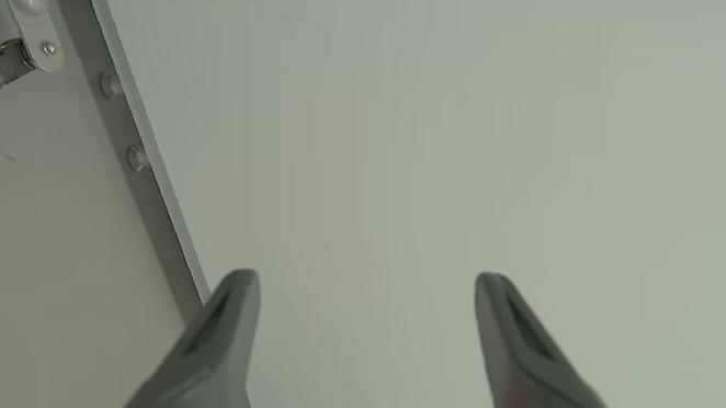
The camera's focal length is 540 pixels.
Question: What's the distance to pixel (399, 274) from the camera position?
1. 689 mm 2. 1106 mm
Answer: 1

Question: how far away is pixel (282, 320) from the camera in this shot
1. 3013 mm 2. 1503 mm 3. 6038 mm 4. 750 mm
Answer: 4

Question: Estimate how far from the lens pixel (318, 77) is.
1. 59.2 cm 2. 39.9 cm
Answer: 1

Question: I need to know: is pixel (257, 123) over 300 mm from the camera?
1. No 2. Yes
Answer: 2

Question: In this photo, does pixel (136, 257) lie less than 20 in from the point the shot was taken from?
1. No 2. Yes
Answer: 1

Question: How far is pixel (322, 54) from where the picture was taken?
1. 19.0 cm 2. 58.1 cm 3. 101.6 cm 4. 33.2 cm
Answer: 2

